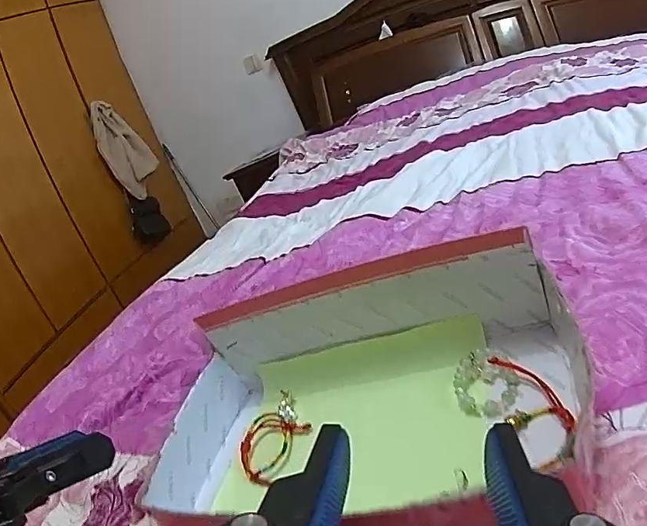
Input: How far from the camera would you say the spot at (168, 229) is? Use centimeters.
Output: 244.4 cm
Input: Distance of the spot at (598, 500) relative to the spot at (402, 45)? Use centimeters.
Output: 196.6 cm
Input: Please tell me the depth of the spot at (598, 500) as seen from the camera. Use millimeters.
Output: 176 mm
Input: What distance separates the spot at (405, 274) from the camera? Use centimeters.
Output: 31.2 cm
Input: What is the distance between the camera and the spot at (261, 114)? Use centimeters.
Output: 232.2 cm
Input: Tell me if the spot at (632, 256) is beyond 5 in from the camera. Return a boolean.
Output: True
